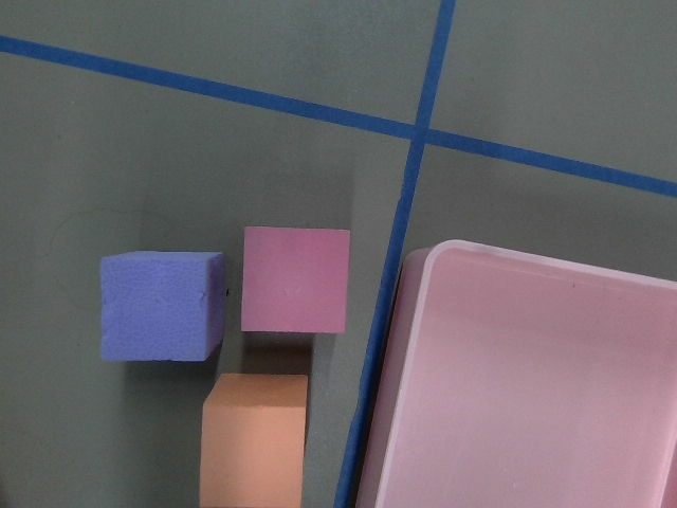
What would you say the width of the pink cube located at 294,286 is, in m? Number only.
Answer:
0.059
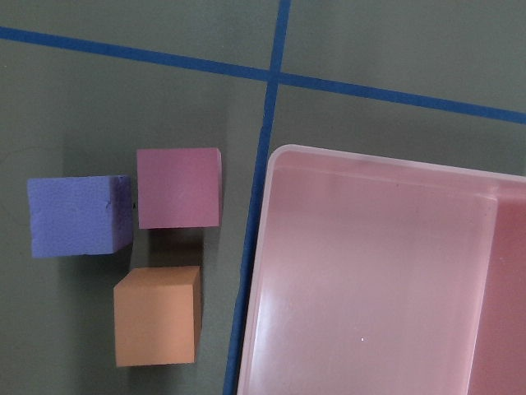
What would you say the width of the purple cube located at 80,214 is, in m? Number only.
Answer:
0.076
